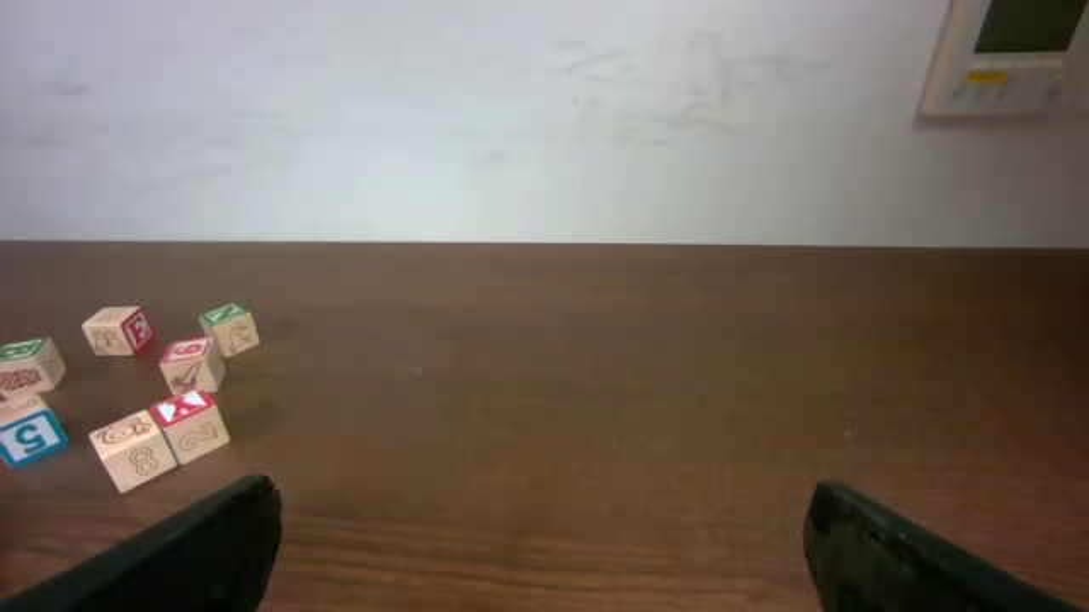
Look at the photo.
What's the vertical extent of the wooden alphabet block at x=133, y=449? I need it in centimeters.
~3 centimeters.
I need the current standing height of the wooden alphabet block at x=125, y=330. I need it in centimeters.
~3 centimeters.
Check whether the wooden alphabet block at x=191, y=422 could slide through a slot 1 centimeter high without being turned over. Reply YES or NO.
NO.
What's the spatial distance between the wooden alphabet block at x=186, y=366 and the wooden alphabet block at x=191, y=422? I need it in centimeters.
~7 centimeters.
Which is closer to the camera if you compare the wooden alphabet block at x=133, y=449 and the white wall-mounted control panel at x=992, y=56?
The wooden alphabet block.
